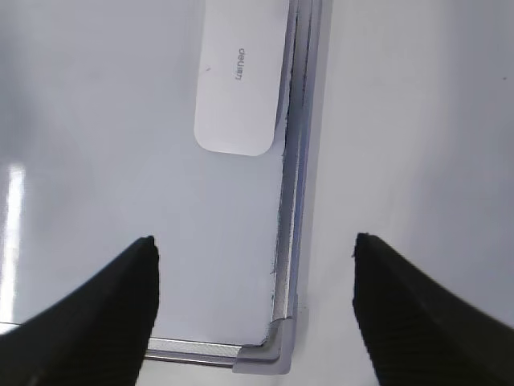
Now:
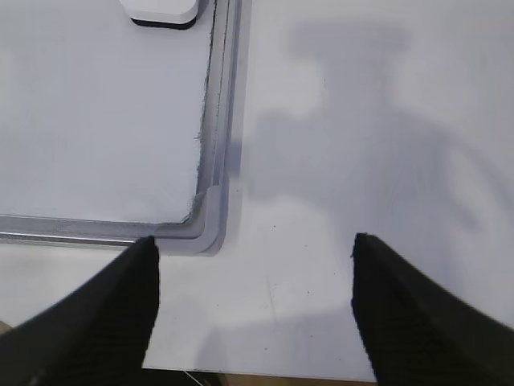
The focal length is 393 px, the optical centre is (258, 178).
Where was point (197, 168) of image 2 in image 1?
[272, 297]
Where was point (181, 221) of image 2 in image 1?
[259, 343]
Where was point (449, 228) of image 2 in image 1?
hidden
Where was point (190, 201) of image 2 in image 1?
[267, 326]
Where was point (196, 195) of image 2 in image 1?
[272, 322]
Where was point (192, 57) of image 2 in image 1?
[265, 182]
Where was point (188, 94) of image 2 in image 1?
[262, 223]
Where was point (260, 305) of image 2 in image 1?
out of view
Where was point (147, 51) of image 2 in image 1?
[222, 174]
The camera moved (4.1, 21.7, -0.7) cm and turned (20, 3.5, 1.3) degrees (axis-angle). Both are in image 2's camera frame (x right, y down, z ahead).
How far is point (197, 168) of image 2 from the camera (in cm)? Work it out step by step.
In image 1: (272, 297)
Lens distortion: small
With the camera's turn undone = (272, 297) rotated by (-20, -3.5, -1.3) degrees = (253, 472)
Disparity in y = 472 - 168 = 304 px
Pixels from centre = 472 - 178 = 294 px
Depth = (focal length * move down - pixels from centre * move ahead) / disparity = (393 * 21.7 - 294 * (-0.7)) / 304 = (8528.1 - (-205.8)) / 304 = 8733.9 / 304 = 28.7 cm
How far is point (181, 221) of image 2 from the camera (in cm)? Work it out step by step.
In image 1: (259, 343)
Lens distortion: small
With the camera's turn undone = (259, 343) rotated by (-20, -3.5, -1.3) degrees = (238, 542)
Disparity in y = 542 - 221 = 321 px
Pixels from centre = 542 - 178 = 364 px
Depth = (focal length * move down - pixels from centre * move ahead) / disparity = (393 * 21.7 - 364 * (-0.7)) / 321 = (8528.1 - (-254.8)) / 321 = 8782.9 / 321 = 27.4 cm
